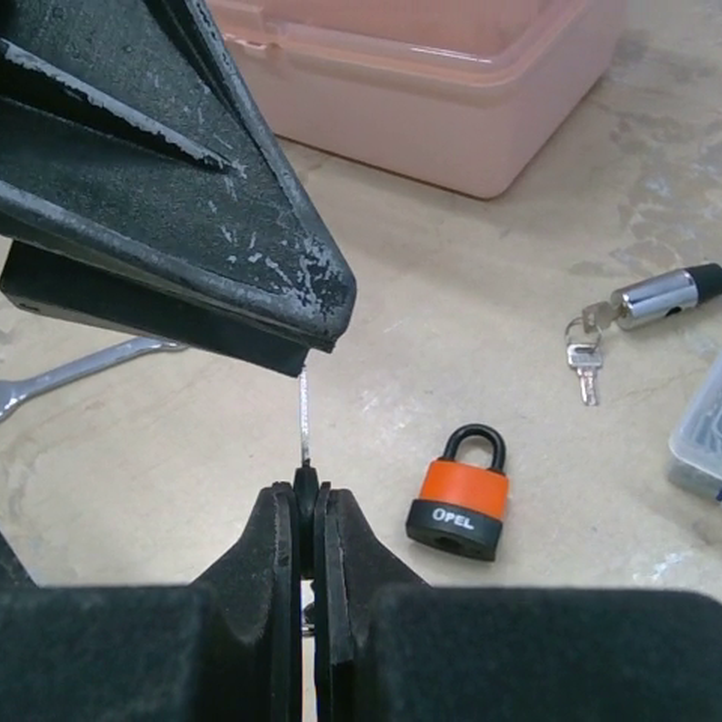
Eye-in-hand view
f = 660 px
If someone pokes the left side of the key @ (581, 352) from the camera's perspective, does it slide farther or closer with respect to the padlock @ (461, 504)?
farther
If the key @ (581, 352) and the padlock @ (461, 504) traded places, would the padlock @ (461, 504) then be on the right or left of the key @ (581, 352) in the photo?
right
